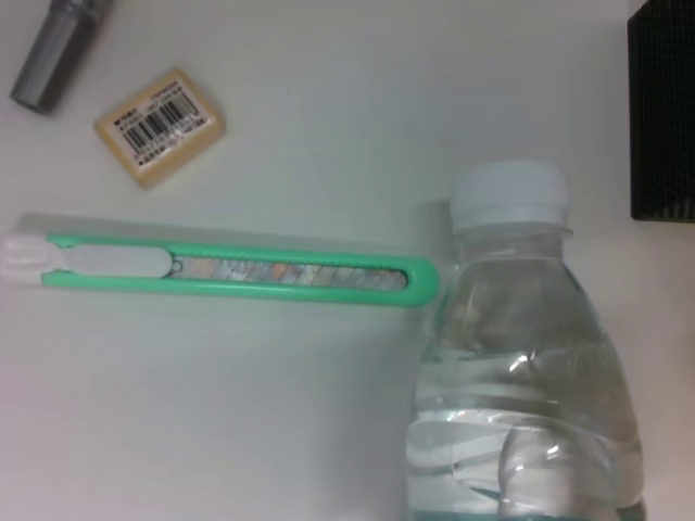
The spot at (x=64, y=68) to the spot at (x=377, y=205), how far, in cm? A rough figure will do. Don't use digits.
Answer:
ten centimetres
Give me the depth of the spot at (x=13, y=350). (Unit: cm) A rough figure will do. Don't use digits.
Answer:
nineteen centimetres
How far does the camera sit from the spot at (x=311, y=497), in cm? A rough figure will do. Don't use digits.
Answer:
nineteen centimetres
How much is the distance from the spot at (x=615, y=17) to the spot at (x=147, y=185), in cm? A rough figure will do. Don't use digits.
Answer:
sixteen centimetres
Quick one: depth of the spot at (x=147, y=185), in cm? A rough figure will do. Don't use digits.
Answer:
twenty centimetres
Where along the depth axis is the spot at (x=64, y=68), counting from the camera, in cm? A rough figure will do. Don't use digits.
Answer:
twenty centimetres
